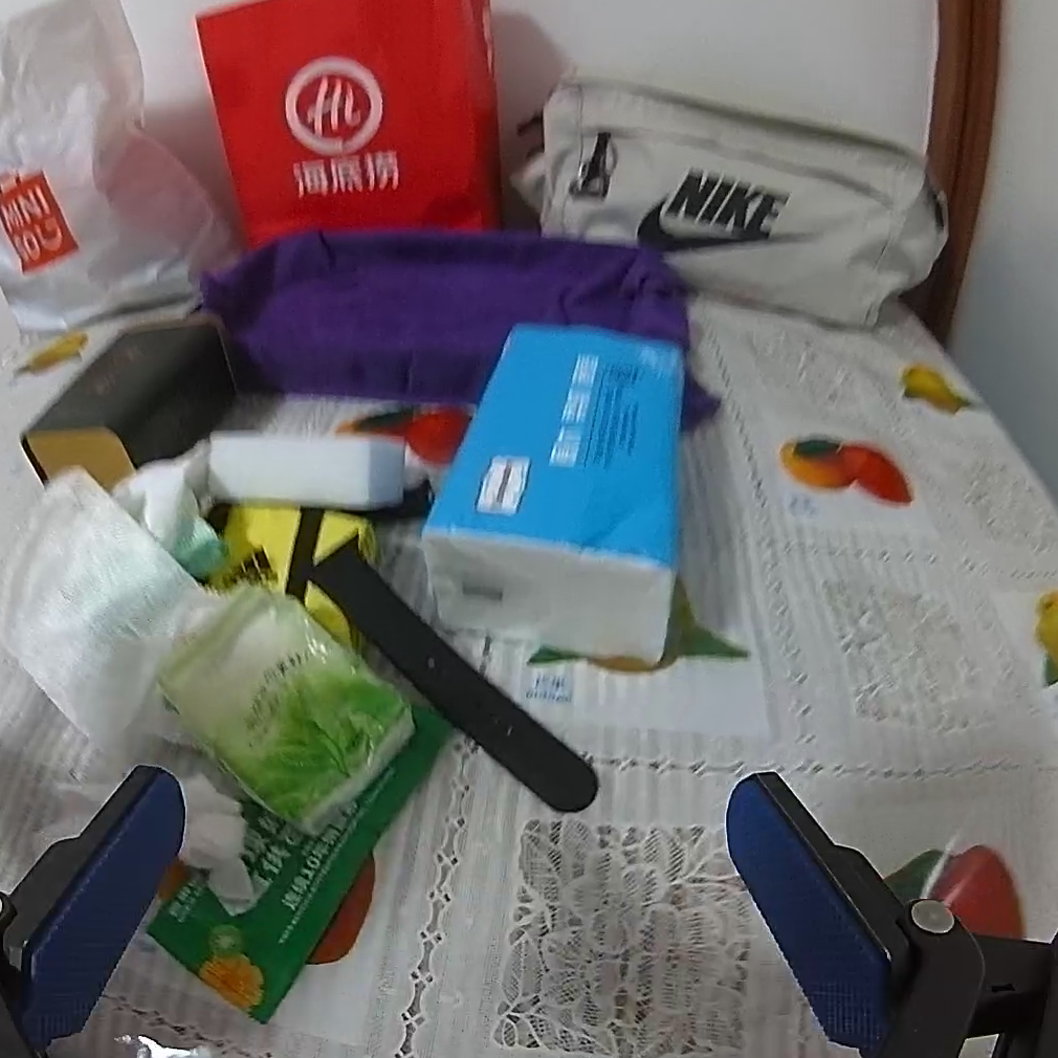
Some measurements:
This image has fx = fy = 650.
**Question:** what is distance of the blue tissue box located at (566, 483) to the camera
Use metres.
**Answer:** Estimated at 0.22 metres.

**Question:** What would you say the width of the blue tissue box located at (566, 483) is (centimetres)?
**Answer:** Around 9 centimetres, I'd say.

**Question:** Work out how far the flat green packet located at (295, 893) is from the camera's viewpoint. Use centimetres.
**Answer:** Its depth is about 19 centimetres.

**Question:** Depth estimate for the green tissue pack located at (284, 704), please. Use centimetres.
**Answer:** 20 centimetres.

